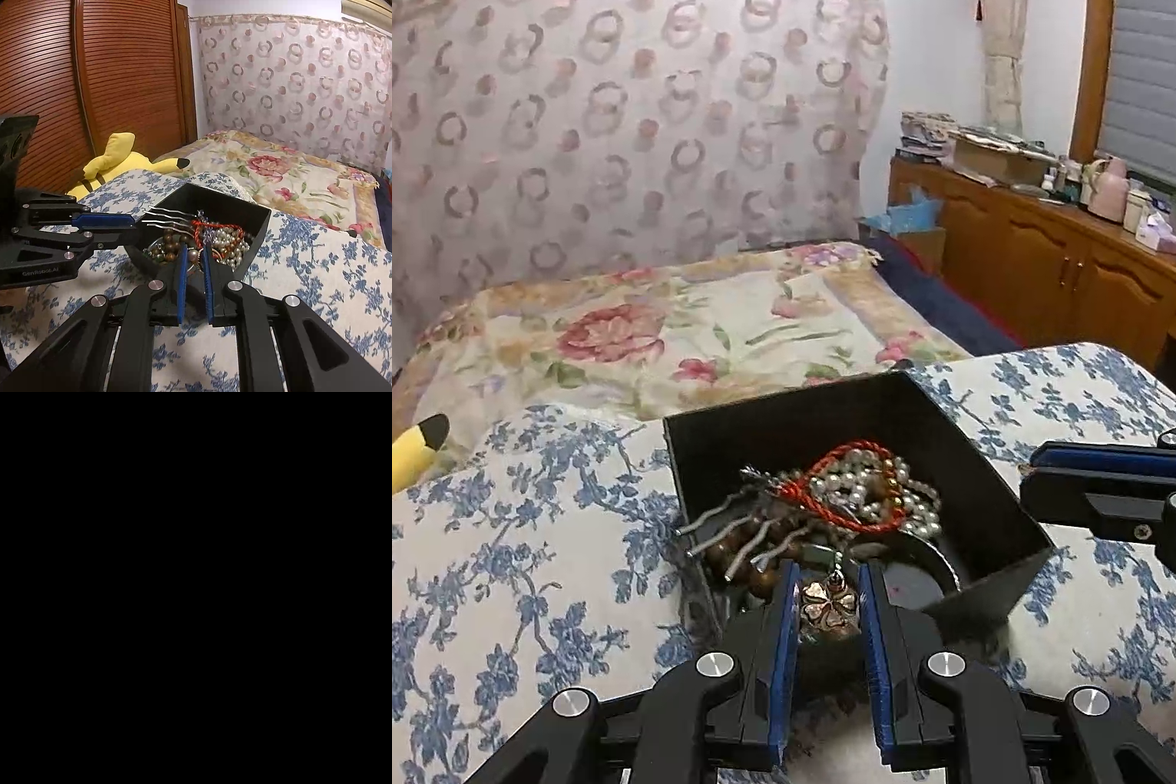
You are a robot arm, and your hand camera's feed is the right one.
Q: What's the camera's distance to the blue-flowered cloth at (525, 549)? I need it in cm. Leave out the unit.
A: 22
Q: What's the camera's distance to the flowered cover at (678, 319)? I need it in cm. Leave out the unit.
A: 108
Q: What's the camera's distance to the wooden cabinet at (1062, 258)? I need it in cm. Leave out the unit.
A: 132
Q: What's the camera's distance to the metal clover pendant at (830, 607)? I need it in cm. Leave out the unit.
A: 13
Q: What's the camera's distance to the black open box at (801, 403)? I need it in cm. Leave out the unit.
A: 24
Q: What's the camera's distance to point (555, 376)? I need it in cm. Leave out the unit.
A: 88
